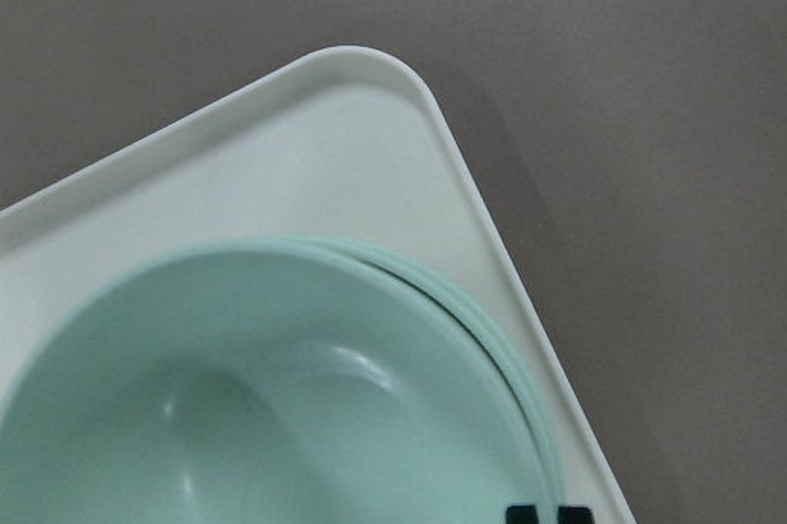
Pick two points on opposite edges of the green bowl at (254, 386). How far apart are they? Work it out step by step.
Physical span ≈ 13.1 cm
Edges: (15, 386), (508, 386)
Span in the image = 508 - 15 = 493 px
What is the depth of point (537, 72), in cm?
24.5
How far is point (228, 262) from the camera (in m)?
0.20
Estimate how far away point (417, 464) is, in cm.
21.4
